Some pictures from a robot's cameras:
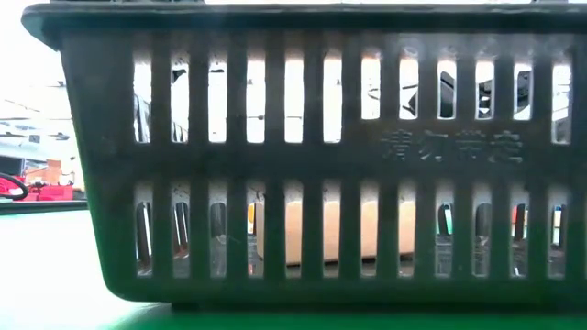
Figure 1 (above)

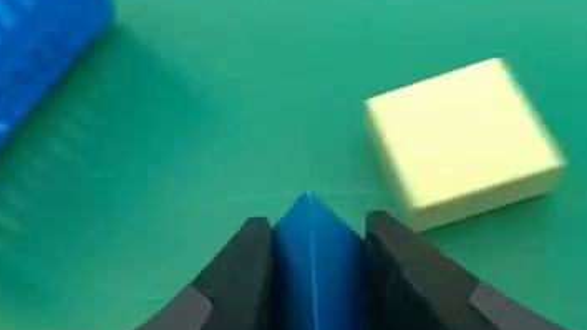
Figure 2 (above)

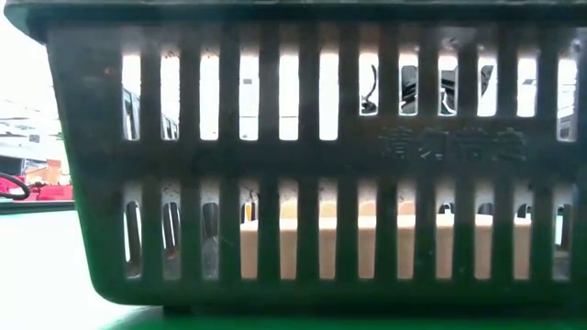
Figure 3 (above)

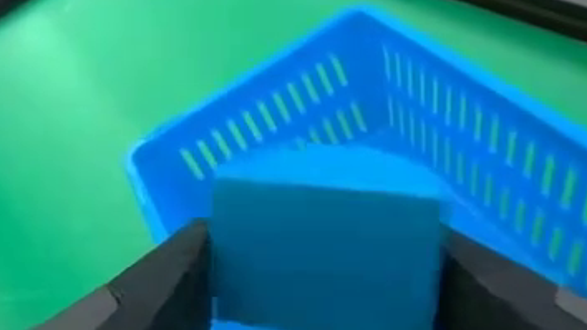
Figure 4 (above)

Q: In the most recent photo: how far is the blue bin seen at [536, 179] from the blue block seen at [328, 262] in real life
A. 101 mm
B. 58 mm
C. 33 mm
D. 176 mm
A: A
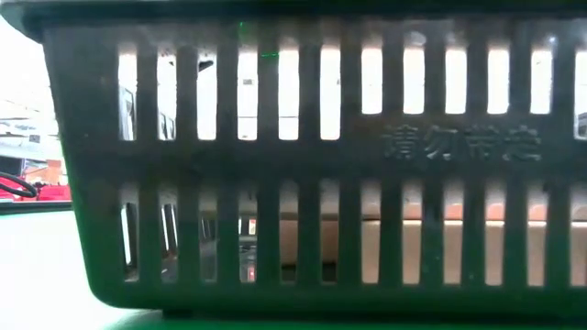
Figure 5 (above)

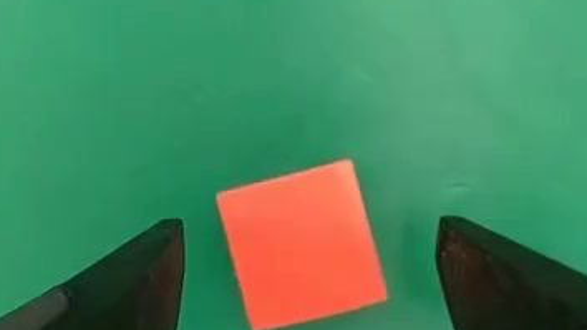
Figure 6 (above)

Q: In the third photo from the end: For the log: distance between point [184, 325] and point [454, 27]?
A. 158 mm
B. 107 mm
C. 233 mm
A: C
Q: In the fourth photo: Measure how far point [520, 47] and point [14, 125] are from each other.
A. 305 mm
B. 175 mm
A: A
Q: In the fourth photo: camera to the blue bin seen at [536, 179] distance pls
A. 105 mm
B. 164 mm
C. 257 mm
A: B
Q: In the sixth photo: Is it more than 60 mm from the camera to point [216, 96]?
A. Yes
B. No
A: A
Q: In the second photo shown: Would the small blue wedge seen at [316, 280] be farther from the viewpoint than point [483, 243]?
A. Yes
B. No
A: B
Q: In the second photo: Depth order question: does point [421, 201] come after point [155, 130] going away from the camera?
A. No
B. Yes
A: A
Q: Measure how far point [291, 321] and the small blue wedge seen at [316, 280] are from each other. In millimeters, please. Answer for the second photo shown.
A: 7 mm.
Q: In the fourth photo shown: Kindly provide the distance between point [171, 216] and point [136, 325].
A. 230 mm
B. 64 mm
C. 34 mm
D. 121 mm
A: D
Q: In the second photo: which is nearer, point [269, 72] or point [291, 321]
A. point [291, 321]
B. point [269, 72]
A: A
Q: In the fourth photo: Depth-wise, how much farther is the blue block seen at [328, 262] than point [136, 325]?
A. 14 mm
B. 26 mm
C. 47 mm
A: B
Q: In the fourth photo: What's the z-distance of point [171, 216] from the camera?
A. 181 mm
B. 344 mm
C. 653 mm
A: A
